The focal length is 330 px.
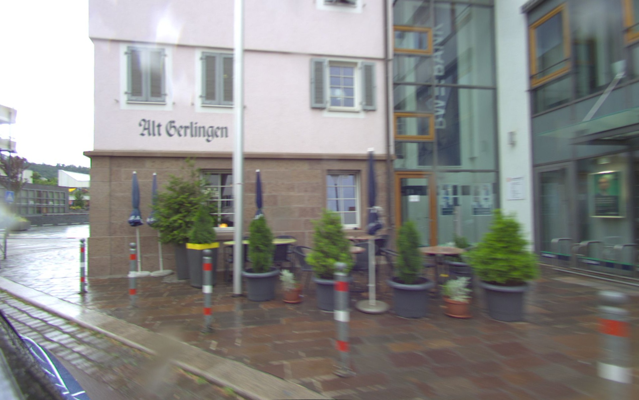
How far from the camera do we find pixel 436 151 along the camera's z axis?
10.3 m

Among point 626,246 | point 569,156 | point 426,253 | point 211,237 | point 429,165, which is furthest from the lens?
point 429,165

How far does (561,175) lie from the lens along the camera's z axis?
25.3 ft

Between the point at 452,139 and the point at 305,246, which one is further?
the point at 452,139

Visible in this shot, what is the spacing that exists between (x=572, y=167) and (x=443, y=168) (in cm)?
269

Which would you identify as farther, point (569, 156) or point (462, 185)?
point (462, 185)

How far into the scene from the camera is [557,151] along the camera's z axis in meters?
7.42

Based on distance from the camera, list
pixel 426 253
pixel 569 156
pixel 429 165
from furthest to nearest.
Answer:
pixel 429 165 → pixel 426 253 → pixel 569 156

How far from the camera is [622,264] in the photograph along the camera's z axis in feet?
19.8

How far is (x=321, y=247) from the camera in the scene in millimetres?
7906

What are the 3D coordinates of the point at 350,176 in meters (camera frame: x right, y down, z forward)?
(0.93, -0.56, 8.54)

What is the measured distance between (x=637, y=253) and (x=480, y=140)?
4910 mm

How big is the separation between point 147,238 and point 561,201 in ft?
30.8

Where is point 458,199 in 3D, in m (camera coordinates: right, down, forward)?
(4.74, 0.00, 10.97)

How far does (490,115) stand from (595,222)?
3.92 meters

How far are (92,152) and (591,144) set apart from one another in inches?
404

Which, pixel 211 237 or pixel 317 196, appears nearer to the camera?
pixel 211 237

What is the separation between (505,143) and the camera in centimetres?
896

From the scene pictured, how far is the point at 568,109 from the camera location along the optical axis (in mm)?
7054

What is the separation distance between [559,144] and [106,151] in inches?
387

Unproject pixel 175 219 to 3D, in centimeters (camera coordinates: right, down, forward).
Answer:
(-266, 37, 634)

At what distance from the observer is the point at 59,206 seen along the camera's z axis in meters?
45.6

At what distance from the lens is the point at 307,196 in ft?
26.0
